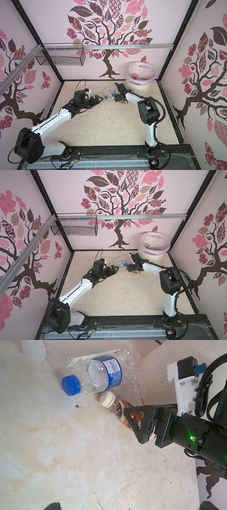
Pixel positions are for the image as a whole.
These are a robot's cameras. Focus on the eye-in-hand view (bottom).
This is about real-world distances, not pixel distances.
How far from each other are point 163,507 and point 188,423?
30.1cm

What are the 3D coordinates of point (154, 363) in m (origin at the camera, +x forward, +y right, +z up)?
(0.381, 0.112, 0.152)

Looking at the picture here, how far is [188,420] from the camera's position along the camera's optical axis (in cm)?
23.4

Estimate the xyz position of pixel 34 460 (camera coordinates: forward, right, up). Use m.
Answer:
(0.230, -0.115, -0.049)

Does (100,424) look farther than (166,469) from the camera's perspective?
No

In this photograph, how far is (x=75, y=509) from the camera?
0.255 meters

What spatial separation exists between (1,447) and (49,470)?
0.070m

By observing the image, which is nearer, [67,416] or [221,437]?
[221,437]

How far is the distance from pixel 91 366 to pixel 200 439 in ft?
0.733

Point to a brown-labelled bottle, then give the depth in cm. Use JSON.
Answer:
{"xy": [117, 406], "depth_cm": 31.1}

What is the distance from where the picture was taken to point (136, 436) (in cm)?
26.1

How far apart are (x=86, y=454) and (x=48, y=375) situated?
0.474 feet

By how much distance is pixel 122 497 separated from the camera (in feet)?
1.062

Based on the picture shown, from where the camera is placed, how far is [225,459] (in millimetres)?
190

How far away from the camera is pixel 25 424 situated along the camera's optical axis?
0.230 m

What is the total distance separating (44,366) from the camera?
262 millimetres

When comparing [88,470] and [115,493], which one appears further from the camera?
[115,493]

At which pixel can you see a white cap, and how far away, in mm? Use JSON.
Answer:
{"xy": [33, 347], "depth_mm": 214}

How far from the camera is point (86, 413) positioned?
0.298 meters
